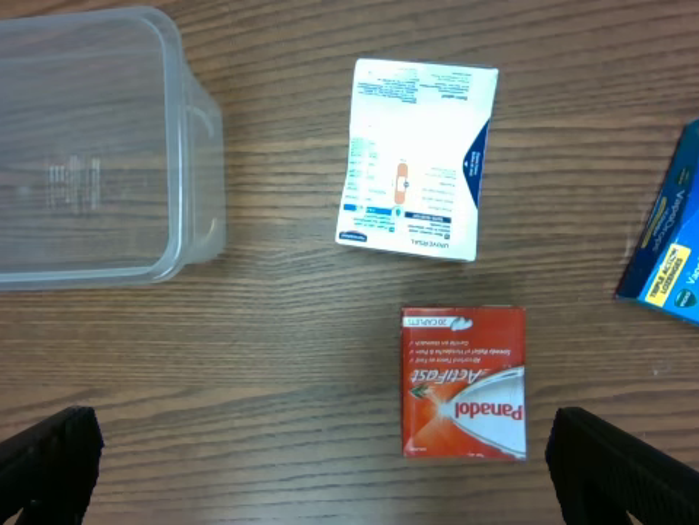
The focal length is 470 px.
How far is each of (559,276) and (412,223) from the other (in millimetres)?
105

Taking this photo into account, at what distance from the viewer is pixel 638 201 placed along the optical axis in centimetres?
30.0

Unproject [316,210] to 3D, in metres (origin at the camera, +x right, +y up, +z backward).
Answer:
(-0.022, 0.034, -0.312)

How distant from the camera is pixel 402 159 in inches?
10.64

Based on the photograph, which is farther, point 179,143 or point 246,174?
point 246,174

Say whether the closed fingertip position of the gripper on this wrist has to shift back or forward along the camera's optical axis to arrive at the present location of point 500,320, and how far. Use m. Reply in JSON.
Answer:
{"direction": "forward", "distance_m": 0.182}

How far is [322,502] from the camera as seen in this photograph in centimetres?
31.4

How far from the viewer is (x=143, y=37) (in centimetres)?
24.6

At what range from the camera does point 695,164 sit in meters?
0.27

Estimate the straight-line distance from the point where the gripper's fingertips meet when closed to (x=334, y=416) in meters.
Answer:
0.23

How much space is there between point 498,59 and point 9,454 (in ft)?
1.05

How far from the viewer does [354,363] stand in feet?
1.02

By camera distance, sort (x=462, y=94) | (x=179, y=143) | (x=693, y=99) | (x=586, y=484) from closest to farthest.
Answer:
(x=586, y=484), (x=179, y=143), (x=462, y=94), (x=693, y=99)

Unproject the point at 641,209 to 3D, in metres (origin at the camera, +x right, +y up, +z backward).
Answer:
(0.178, 0.033, -0.300)

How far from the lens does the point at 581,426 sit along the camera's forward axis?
86 millimetres

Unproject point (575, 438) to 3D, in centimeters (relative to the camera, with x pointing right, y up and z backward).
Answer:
(4.1, -3.2, -8.8)

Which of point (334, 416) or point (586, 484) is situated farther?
point (334, 416)

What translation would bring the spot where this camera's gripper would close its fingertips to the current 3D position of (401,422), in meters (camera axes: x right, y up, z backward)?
(0.037, -0.060, -0.189)

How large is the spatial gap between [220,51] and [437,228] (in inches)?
7.49

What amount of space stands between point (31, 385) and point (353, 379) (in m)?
0.23

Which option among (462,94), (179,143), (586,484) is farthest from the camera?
(462,94)

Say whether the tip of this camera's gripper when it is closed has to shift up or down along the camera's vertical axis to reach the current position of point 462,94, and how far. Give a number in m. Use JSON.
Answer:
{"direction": "up", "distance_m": 0.129}

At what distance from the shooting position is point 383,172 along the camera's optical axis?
0.886 feet

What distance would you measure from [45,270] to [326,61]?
0.807 ft

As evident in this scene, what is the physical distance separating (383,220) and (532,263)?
10.4 centimetres

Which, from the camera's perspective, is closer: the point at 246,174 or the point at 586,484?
the point at 586,484

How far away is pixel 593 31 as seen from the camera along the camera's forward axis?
0.30 m
